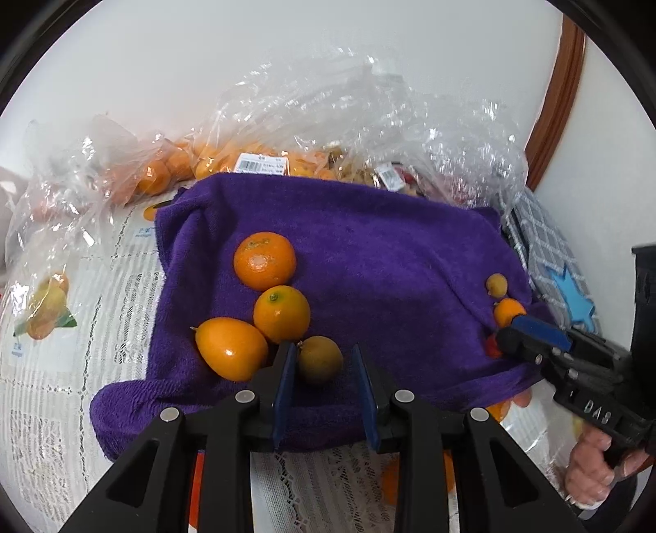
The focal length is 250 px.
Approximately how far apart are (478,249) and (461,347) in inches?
6.14

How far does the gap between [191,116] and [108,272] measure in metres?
0.23

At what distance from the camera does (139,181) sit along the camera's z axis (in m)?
0.19

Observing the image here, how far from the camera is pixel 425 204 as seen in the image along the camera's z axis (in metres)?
0.26

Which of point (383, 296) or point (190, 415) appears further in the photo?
point (383, 296)

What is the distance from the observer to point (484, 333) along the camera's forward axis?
0.619 feet

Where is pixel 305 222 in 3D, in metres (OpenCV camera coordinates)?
(-0.019, -0.058, 0.232)

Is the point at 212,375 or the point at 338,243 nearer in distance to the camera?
the point at 212,375

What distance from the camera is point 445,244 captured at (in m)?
0.27

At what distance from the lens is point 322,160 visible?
27.2 cm

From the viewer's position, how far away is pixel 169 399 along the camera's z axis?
0.277 ft

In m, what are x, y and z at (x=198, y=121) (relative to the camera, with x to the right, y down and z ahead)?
(-0.162, -0.208, 0.243)

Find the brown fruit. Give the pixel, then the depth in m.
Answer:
(319, 360), 0.125 m

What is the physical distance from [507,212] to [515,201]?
0.02m

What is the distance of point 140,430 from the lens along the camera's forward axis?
7.2cm

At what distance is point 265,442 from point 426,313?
0.16 m

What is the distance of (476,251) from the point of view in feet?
0.89

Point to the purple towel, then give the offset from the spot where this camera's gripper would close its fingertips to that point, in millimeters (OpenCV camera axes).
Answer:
(369, 254), offset (39, -61, 91)

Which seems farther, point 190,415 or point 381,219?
point 381,219
